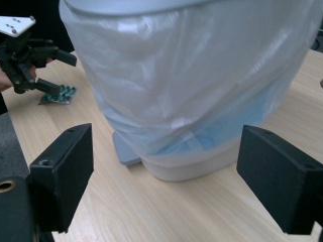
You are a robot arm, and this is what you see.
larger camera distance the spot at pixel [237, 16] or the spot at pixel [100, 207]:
the spot at pixel [100, 207]
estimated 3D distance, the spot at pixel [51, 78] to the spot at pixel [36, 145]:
217 mm
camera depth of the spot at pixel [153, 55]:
150 mm
